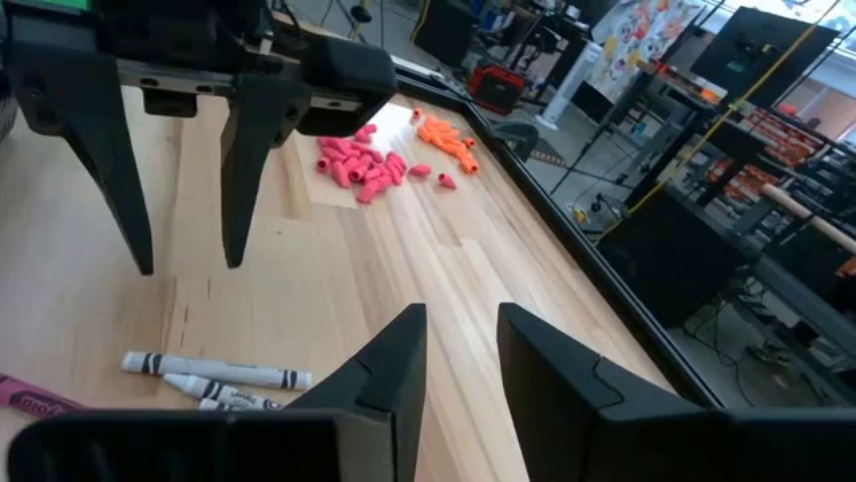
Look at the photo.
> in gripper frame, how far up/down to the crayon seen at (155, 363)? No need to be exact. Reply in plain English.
Go 60 millimetres down.
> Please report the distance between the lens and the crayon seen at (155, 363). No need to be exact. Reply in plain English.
Close to 189 millimetres.
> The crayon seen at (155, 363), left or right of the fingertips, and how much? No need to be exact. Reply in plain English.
That's 129 millimetres to the left.
